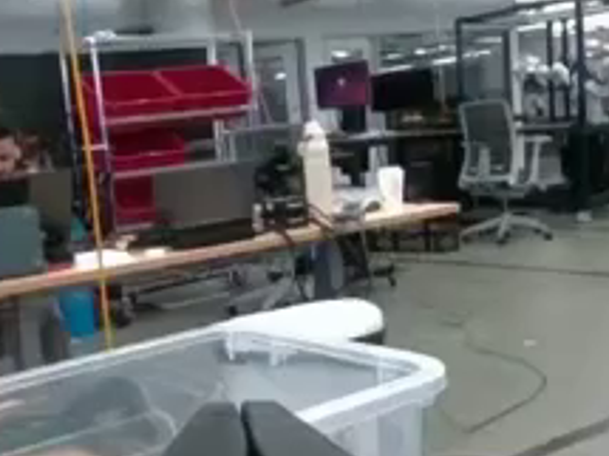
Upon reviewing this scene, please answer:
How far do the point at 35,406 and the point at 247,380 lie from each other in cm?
13.8

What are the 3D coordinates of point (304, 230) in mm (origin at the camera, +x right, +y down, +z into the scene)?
(-13, 12, 2849)

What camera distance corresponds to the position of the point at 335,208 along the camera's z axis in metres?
3.18

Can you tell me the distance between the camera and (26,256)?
2515 mm

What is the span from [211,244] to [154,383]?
7.598ft

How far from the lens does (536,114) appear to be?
6073 millimetres

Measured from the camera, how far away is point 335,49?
5819 millimetres

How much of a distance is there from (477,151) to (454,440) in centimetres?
314.8

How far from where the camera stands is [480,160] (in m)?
5.98

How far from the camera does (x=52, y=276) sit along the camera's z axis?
2.45 meters

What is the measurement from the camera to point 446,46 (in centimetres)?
610.2

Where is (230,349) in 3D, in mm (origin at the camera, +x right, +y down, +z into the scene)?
(-48, 77, 571)

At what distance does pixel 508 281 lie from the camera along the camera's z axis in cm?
521.7

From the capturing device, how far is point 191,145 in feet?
15.33

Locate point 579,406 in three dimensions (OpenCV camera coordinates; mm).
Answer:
(931, 626, 3351)
